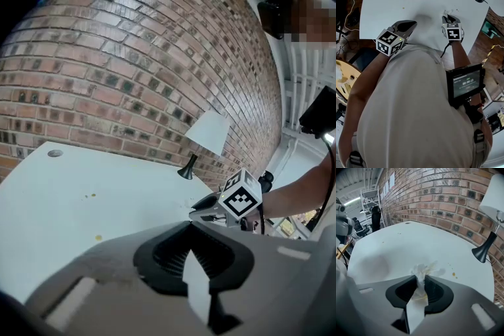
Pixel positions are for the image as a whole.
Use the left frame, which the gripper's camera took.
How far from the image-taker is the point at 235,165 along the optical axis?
104.4 centimetres

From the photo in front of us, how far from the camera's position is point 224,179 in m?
1.093

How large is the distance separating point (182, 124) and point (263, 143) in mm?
1614

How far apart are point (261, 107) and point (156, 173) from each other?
1297 millimetres

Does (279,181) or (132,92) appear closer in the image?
(132,92)

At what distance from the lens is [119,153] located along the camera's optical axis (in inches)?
18.54

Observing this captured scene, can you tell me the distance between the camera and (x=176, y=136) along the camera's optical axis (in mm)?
544

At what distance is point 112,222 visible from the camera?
0.184m

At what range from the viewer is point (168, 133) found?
1.700 feet

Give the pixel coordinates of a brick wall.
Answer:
(105, 85)

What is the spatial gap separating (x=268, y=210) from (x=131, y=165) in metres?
0.484

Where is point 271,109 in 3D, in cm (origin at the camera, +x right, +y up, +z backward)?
(140.6, 86.9, -80.8)

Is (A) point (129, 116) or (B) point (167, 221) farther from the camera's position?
(A) point (129, 116)

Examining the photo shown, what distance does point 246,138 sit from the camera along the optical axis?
0.855 metres

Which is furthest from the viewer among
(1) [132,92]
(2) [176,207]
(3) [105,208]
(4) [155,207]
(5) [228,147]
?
(5) [228,147]

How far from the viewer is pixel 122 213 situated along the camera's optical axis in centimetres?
21.3

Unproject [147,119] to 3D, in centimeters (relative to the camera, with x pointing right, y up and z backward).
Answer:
(-9.8, 22.3, -44.4)

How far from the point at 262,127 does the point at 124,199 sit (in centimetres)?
161.1
